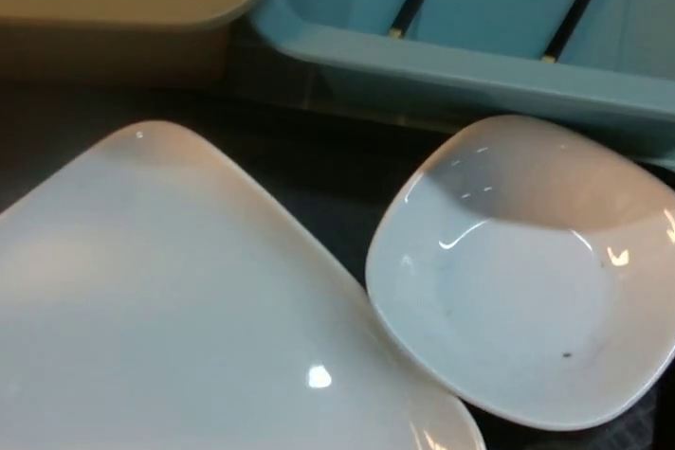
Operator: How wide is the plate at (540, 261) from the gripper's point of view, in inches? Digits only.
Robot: 5.0
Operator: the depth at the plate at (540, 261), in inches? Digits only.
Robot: 14.8
